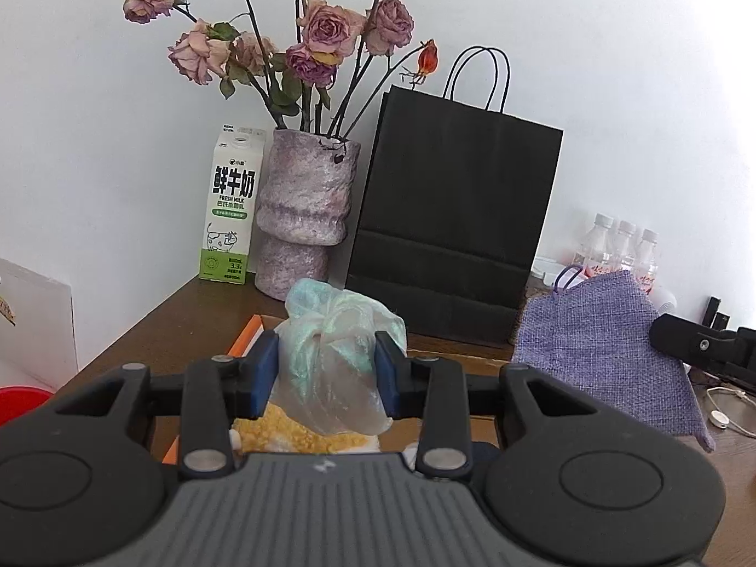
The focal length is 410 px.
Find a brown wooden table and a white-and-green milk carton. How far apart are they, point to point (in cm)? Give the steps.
Brown wooden table: at (198, 328), depth ≈ 47.0 cm
White-and-green milk carton: at (230, 208), depth ≈ 58.7 cm
Difference across the image ≈ 15.4 cm
Depth difference = 58.7 - 47.0 = 11.7 cm
Total distance = √(difference across the image² + depth difference²) = √(15.4² + 11.7²) = 19.3 cm
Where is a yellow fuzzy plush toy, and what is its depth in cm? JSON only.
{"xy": [275, 430], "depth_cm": 25.2}
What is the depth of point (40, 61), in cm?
66.9
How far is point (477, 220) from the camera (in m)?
0.534
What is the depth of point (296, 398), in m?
0.136
